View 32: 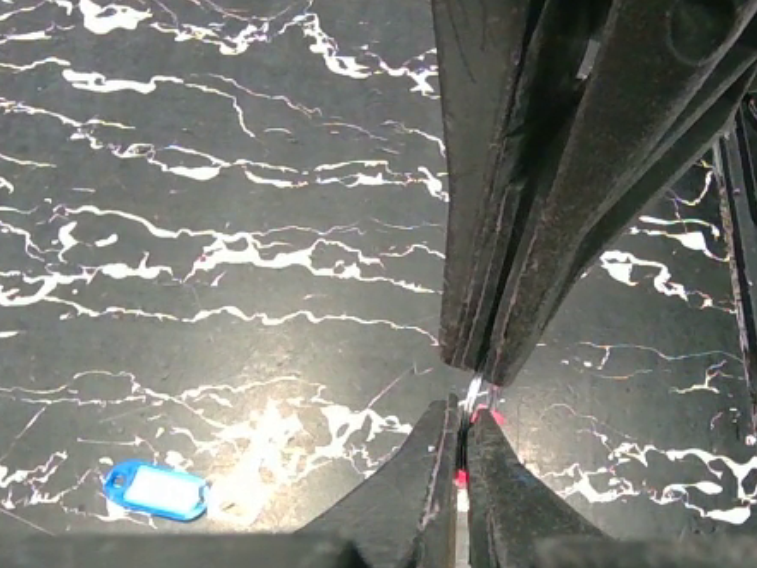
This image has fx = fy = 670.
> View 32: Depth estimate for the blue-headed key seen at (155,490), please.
~12 inches
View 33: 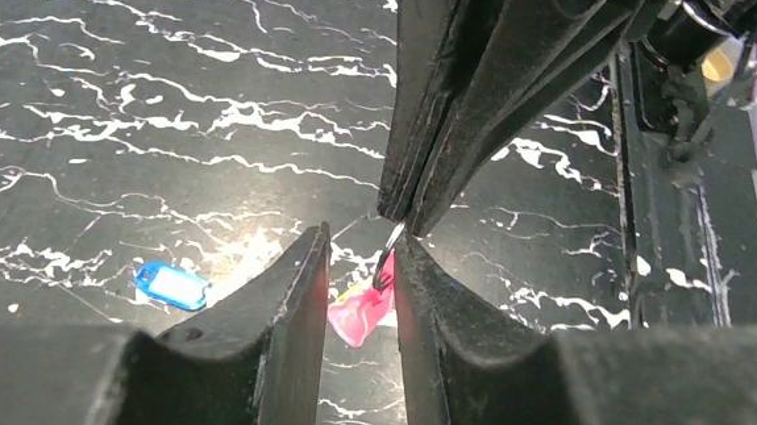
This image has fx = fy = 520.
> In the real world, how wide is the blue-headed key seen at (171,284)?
~1 inch
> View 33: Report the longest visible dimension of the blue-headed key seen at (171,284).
~2 inches
